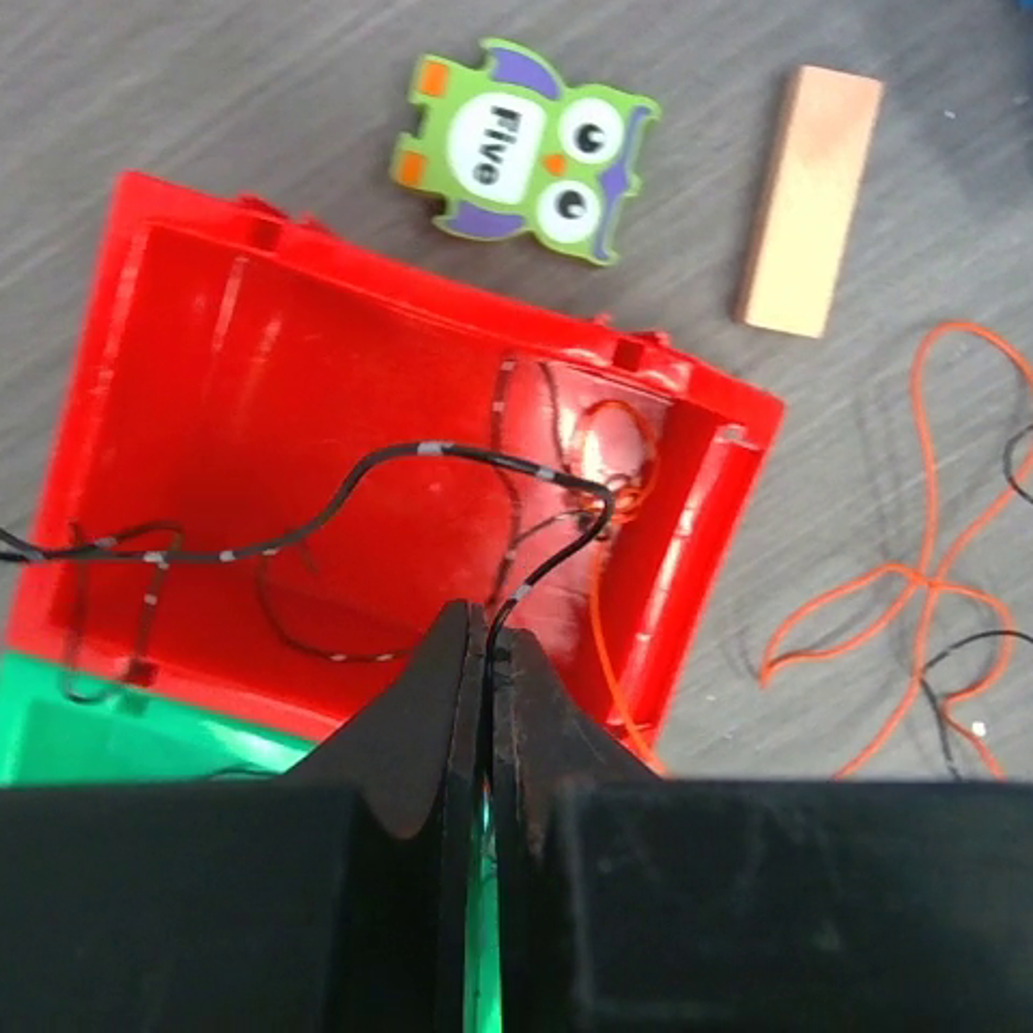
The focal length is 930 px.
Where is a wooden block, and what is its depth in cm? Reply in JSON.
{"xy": [833, 102], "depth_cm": 26.7}
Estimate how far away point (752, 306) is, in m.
0.279
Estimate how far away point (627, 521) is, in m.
0.302
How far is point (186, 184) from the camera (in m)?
0.282
